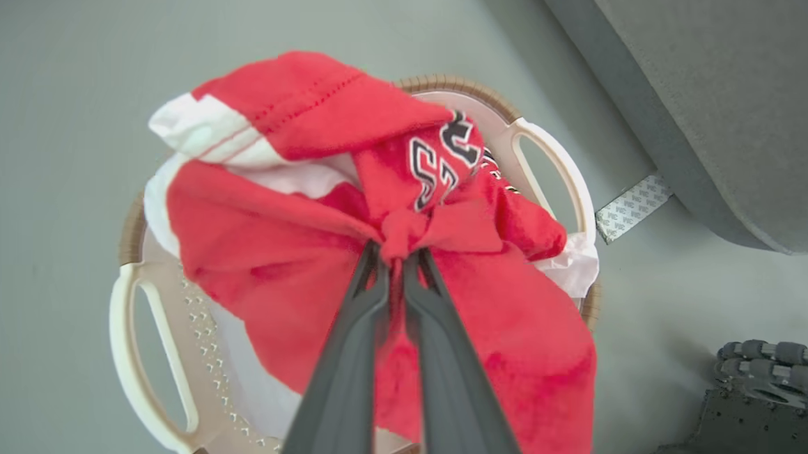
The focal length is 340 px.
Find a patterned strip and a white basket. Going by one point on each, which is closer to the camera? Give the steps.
Patterned strip: pixel (632, 206), depth ≈ 43.2 cm
White basket: pixel (122, 350), depth ≈ 18.1 cm
Depths: 18.1 < 43.2
Closer to the camera: white basket
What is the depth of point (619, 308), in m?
0.40
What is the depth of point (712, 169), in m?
0.33
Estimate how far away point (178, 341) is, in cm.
22.6
